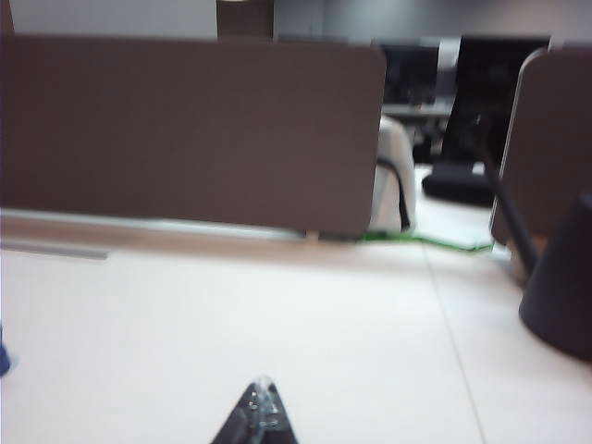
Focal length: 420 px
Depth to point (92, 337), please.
About 48.4 centimetres from the camera.
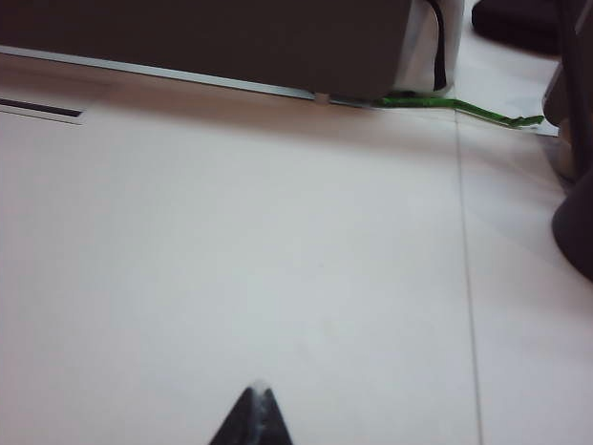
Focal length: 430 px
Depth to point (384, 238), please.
About 46.6 centimetres from the camera.
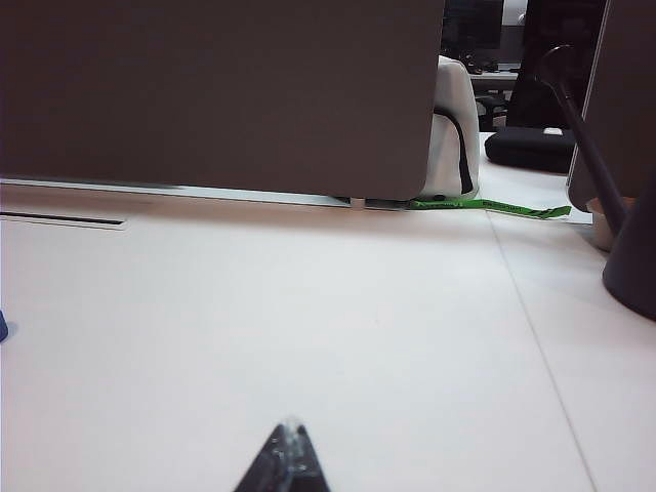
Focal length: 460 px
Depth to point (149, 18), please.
About 64.6 centimetres from the camera.
